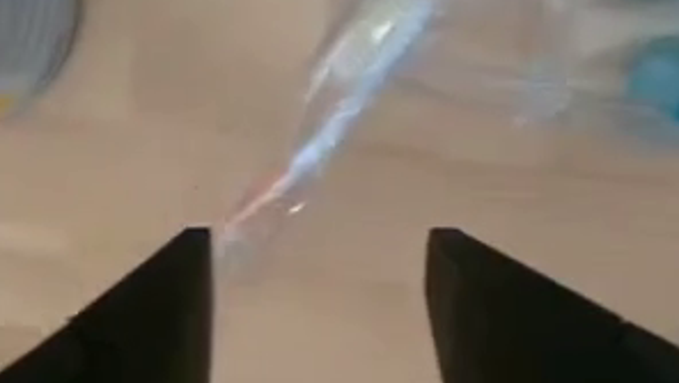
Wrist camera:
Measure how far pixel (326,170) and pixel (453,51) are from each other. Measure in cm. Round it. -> 6 cm
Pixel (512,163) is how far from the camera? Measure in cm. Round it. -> 26 cm
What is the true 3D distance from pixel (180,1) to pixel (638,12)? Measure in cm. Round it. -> 15 cm
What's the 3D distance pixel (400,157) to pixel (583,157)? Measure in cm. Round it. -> 6 cm
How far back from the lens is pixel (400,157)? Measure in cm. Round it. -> 26 cm
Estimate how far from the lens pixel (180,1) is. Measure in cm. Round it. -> 26 cm
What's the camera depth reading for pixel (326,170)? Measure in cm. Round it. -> 27 cm
